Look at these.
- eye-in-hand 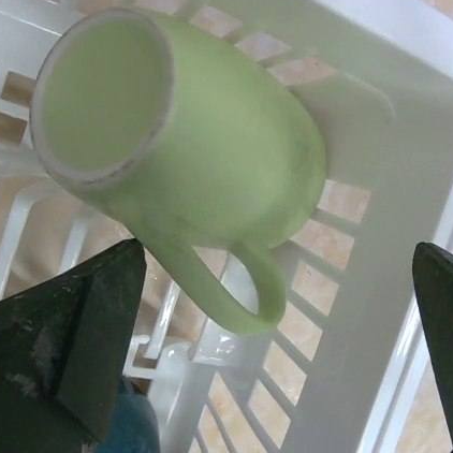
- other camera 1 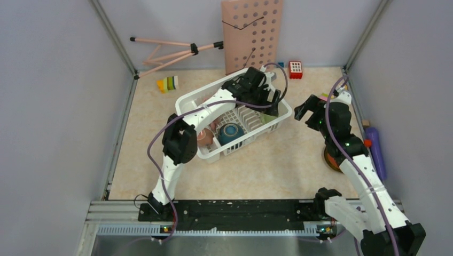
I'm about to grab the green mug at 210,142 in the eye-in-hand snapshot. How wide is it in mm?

74

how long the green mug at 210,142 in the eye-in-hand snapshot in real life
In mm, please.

109

